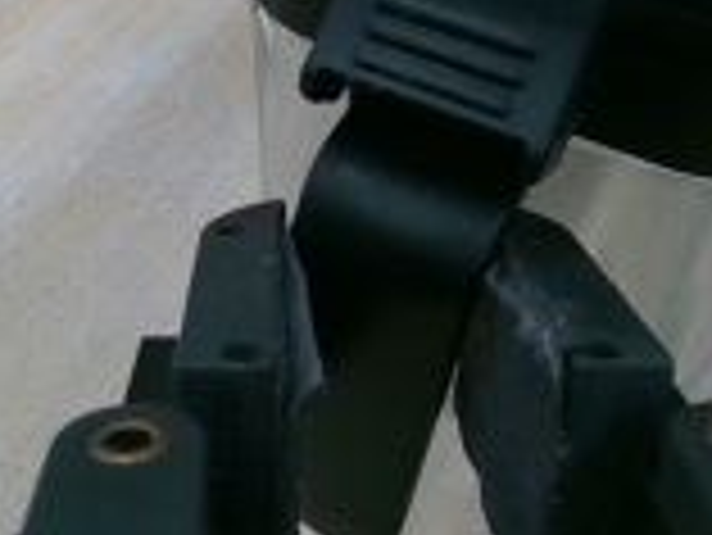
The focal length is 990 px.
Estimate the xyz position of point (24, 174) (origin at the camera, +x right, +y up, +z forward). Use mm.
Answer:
(-64, 18, 187)

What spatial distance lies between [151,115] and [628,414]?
148mm

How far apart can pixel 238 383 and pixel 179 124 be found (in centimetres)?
13.5

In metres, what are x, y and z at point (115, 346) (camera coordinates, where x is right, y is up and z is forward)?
(-0.041, -0.013, 0.165)

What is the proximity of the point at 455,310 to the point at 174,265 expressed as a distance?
104mm

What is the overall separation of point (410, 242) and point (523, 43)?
1.8cm

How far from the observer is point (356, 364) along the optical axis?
0.291 ft

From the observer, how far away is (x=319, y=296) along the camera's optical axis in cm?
8.5

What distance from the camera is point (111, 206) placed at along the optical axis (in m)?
0.18

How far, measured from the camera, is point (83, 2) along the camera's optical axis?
0.22 metres

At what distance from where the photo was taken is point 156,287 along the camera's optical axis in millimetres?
173

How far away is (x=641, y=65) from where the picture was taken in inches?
3.14

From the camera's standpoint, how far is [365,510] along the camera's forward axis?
104 millimetres

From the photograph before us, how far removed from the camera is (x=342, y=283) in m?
0.08

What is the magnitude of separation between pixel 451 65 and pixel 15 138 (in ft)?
0.46

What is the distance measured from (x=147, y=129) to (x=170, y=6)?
0.04 metres

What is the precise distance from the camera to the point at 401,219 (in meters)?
0.08

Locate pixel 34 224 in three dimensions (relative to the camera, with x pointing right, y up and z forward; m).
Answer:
(-0.060, 0.008, 0.179)
